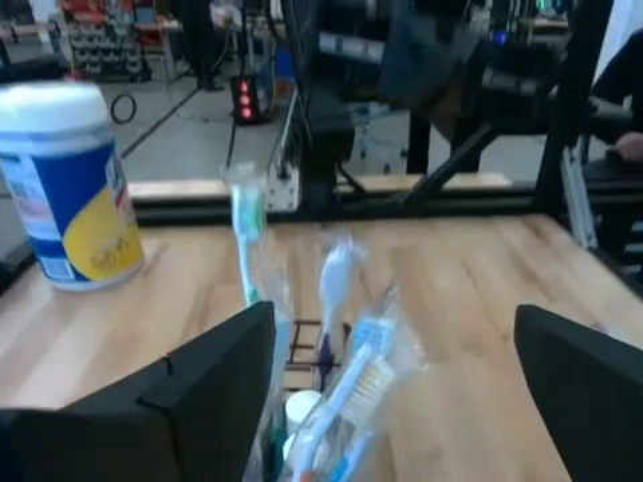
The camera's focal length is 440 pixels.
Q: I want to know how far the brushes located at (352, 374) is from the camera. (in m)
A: Roughly 0.156 m.
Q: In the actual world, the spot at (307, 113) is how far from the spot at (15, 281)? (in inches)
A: They're about 16.7 in apart.
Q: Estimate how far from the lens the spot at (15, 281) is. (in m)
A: About 0.568 m from the camera.
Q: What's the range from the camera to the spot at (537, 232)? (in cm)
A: Estimated at 67.0 cm.
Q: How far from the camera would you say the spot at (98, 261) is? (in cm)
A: Around 53.5 cm.
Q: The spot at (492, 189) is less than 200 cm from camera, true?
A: yes
